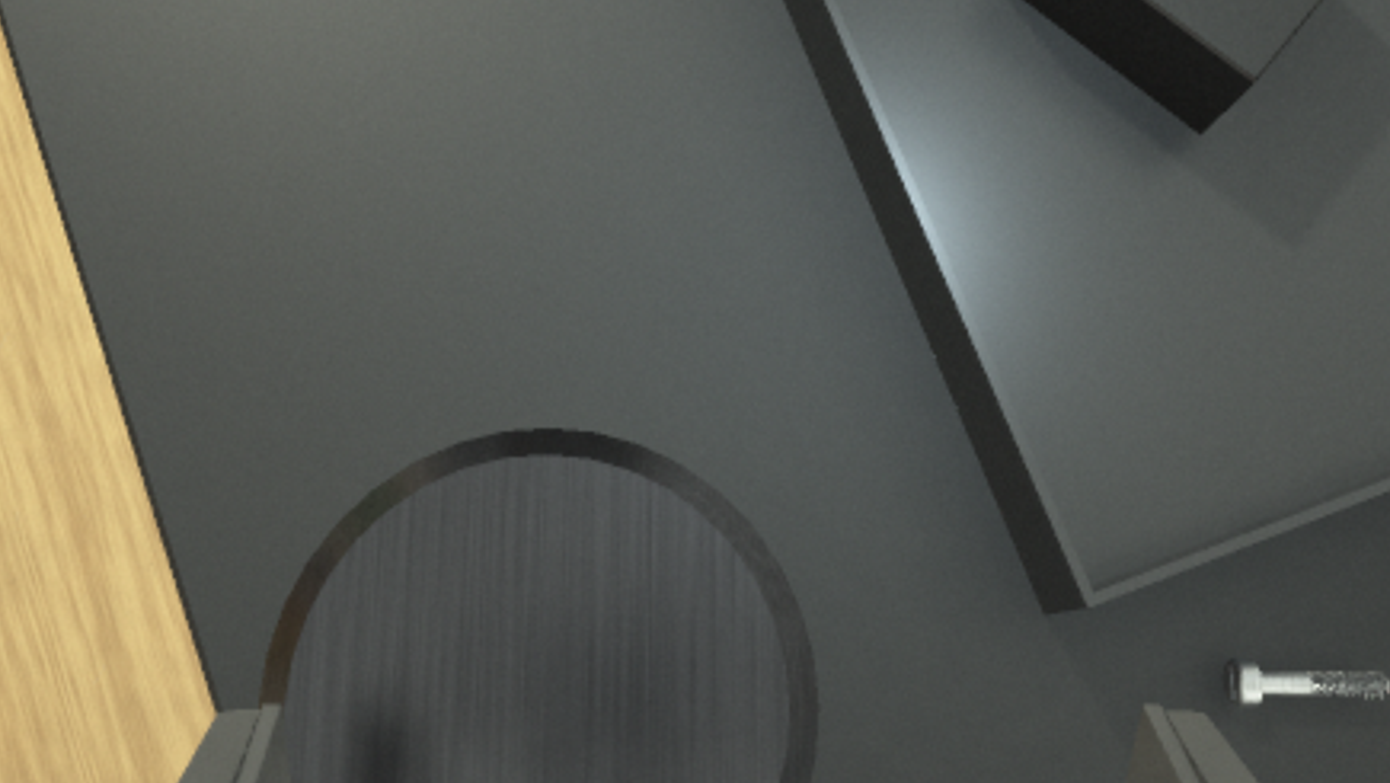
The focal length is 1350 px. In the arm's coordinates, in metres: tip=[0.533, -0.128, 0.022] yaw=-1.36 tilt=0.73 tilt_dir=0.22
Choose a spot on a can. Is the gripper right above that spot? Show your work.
Can: pixel (541, 720)
Where the gripper would land if lowered vertically: (697, 732)
Gap right in the image ≈ -0.018 m
Gap up in the image ≈ 0.001 m
Image right, in the arm's axes = (cos(yaw), sin(yaw)) = (cos(-1.36), sin(-1.36)) = (0.209, -0.978)
Image up, in the arm's axes = (-sin(yaw), cos(yaw)) = (0.978, 0.209)
Move = gap right · image right + gap up · image up = -0.018 · (0.209, -0.978) + 0.001 · (0.978, 0.209) = (-0.003, 0.018) m
Goal = tip + move = (0.533, -0.128) + (-0.003, 0.018) = (0.530, -0.110) m
Length of the move = √((-0.003)² + 0.018²) = 0.018 m
Lined up (within 0.02 m)? 0.018 < 0.02, so yes
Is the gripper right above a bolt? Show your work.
Bolt: pixel (1260, 685)
Where the gripper would land if lowered vertically: (697, 732)
Gap right in the image ≈ 0.119 m
Gap up in the image ≈ 0.005 m
Image right, in the arm's axes = (cos(yaw), sin(yaw)) = (cos(-1.36), sin(-1.36)) = (0.209, -0.978)
Image up, in the arm's axes = (-sin(yaw), cos(yaw)) = (0.978, 0.209)
Move = gap right · image right + gap up · image up = 0.119 · (0.209, -0.978) + 0.005 · (0.978, 0.209) = (0.030, -0.115) m
Goal = tip + move = (0.533, -0.128) + (0.030, -0.115) = (0.563, -0.243) m
Length of the move = √(0.030² + (-0.115)²) = 0.119 m
Lined up (within 0.02 m)? 0.119 ≥ 0.02, so no
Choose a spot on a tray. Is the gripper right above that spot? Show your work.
Tray: pixel (1084, 222)
Where the gripper would land if lowered vertically: (697, 732)
Gap right in the image ≈ 0.094 m
Gap up in the image ≈ 0.105 m
Image right, in the arm's axes = (cos(yaw), sin(yaw)) = (cos(-1.36), sin(-1.36)) = (0.209, -0.978)
Image up, in the arm's axes = (-sin(yaw), cos(yaw)) = (0.978, 0.209)
Move = gap right · image right + gap up · image up = 0.094 · (0.209, -0.978) + 0.105 · (0.978, 0.209) = (0.122, -0.070) m
Goal = tip + move = (0.533, -0.128) + (0.122, -0.070) = (0.655, -0.198) m
Length of the move = √(0.122² + (-0.070)²) = 0.141 m
Lined up (within 0.02 m)? 0.141 ≥ 0.02, so no
